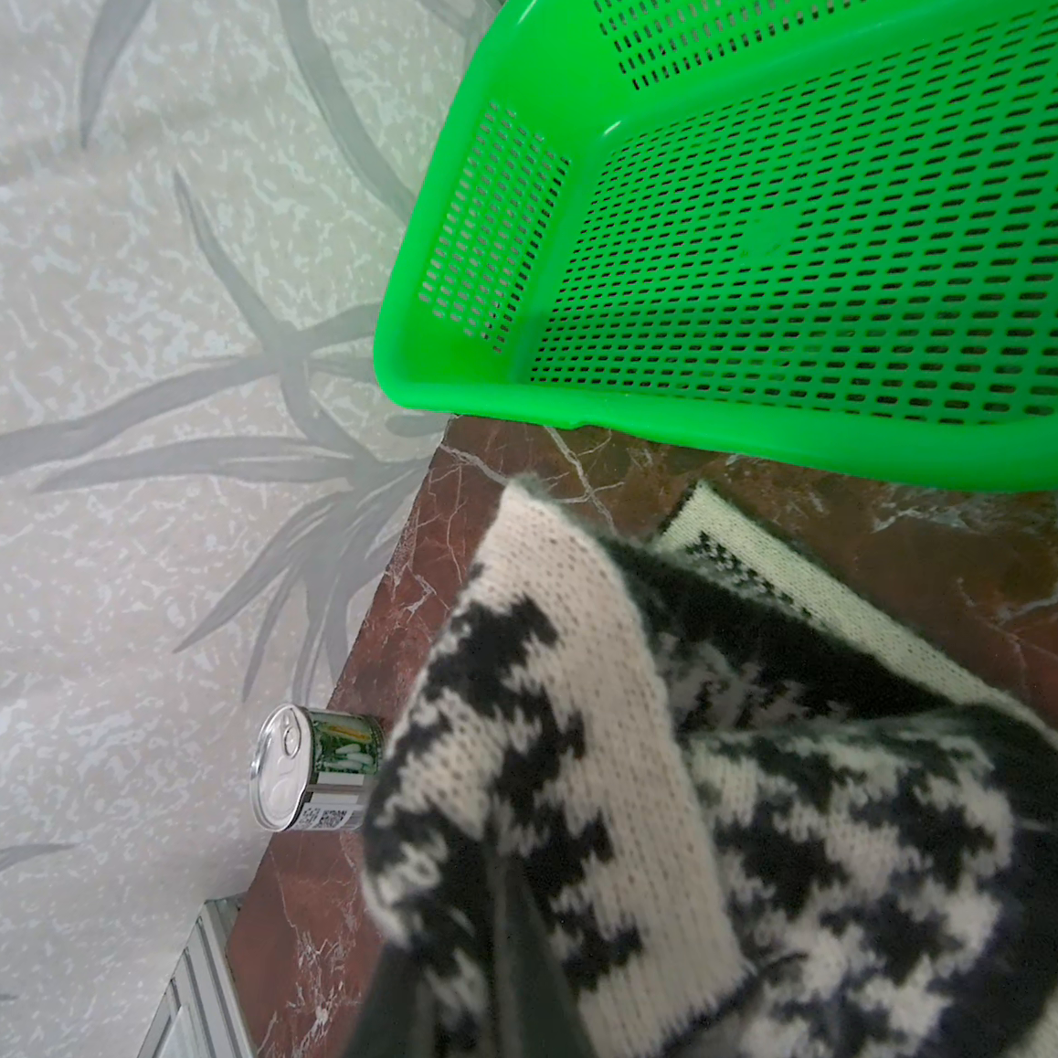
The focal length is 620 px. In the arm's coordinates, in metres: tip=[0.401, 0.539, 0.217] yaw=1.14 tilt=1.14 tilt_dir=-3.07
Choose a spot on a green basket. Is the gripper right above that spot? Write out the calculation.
Green basket: pixel (946, 233)
Going straight down, the gripper lands at: (874, 873)
Error right in the picture ≈ 0.085 m
Error up in the picture ≈ 0.216 m
Picture right, in the arm's axes = (cos(yaw), sin(yaw)) = (cos(1.14), sin(1.14)) = (0.418, 0.909)
Picture up, in the arm's axes = (-sin(yaw), cos(yaw)) = (-0.909, 0.418)
Move = error right × picture right + error up × picture up = 0.085 × (0.418, 0.909) + 0.216 × (-0.909, 0.418) = (-0.161, 0.168) m
Goal = tip + move = (0.401, 0.539) + (-0.161, 0.168) = (0.240, 0.707) m
Length of the move = √((-0.161)² + 0.168²) = 0.233 m
Lined up (within 0.02 m)? 0.233 ≥ 0.02, so no
